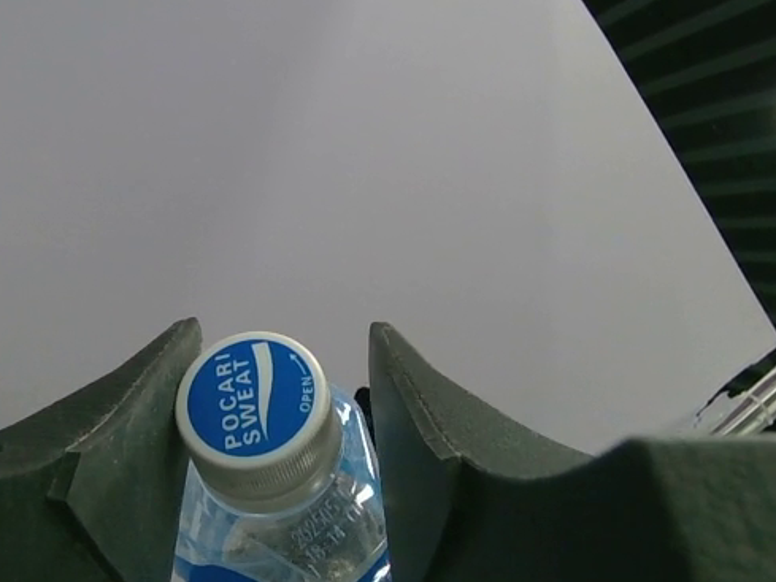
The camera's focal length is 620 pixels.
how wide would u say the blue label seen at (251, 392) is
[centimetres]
2.3
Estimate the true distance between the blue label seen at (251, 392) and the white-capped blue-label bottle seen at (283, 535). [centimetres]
3.5
